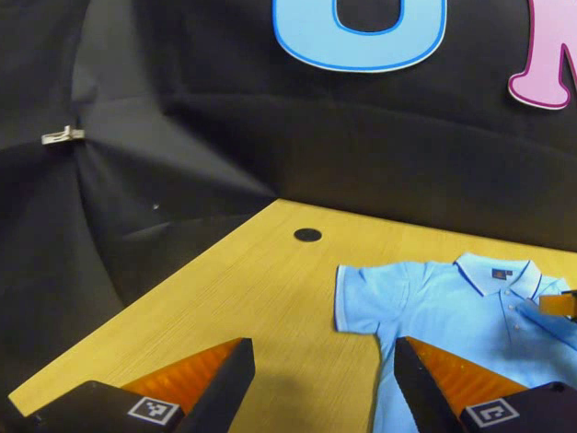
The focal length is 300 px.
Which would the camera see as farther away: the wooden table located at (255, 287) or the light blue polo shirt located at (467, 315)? The wooden table
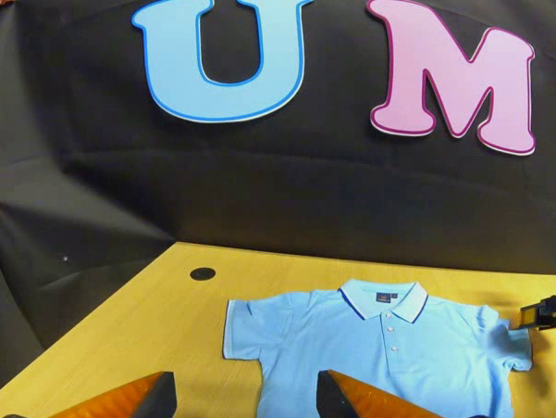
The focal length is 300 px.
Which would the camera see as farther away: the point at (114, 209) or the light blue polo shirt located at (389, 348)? The point at (114, 209)
